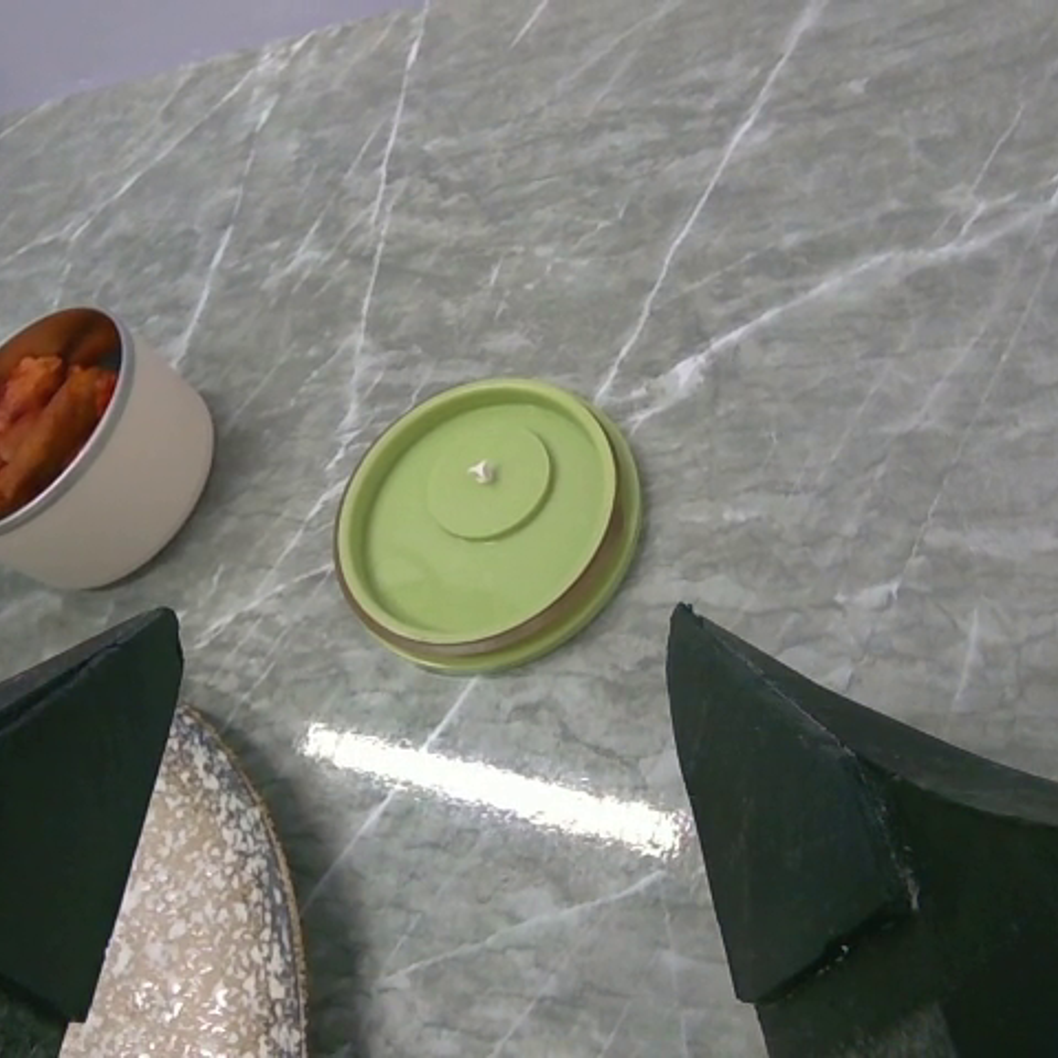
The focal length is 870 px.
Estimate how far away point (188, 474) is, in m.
0.37
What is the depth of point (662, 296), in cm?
33.2
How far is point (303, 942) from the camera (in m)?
0.25
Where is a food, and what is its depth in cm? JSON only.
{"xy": [47, 408], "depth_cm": 37.2}
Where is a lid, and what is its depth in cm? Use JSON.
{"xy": [492, 508], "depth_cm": 30.4}
